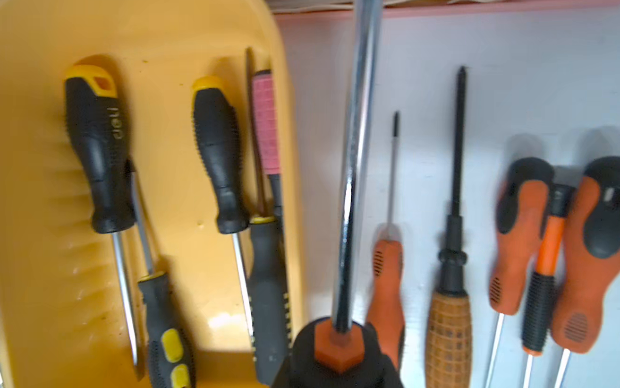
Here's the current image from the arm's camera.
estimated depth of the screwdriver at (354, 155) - 63 millimeters.
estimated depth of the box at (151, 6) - 171 millimeters.
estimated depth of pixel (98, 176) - 204 millimeters.
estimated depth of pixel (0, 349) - 177 millimeters.
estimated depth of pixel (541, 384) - 191 millimeters.
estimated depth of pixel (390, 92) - 190 millimeters.
